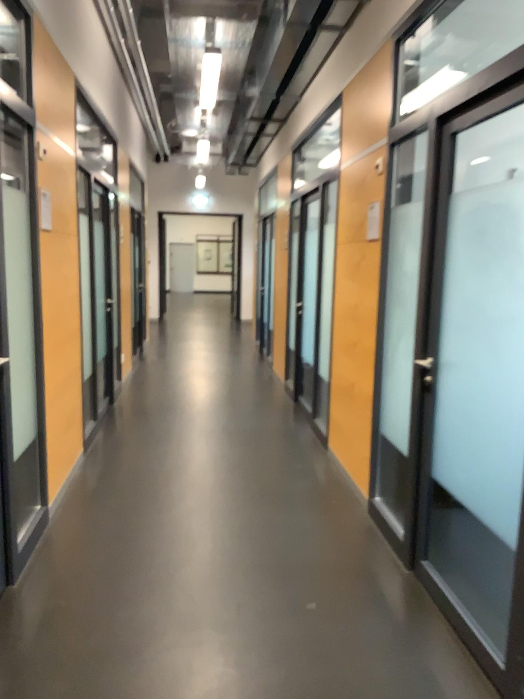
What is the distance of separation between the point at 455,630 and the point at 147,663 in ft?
3.96

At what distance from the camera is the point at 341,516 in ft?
11.2

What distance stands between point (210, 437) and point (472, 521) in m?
2.24

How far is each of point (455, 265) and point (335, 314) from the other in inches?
60.1

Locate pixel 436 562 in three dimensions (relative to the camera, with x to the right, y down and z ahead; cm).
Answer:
(88, 109, 298)

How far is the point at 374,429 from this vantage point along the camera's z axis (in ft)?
10.9

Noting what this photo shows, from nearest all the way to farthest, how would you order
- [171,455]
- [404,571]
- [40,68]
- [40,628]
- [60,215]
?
[40,628], [404,571], [40,68], [60,215], [171,455]

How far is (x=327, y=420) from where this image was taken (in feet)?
14.4

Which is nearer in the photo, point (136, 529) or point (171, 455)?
point (136, 529)

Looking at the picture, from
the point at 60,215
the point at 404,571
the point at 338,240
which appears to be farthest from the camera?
the point at 338,240

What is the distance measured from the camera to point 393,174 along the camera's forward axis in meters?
3.21

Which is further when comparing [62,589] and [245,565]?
[245,565]

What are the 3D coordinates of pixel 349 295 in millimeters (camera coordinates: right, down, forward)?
(539, -328, 3682)

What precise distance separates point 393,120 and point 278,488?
2.30 m

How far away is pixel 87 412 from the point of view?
174 inches

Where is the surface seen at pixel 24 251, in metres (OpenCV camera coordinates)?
(-1.11, -0.45, 2.74)

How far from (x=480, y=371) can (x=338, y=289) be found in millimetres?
1736

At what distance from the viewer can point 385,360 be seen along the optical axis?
10.4 feet

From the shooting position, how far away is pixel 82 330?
4.04 m

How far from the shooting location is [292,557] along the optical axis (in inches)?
115

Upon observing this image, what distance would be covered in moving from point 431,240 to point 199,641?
6.11 ft

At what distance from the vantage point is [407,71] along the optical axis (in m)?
3.53
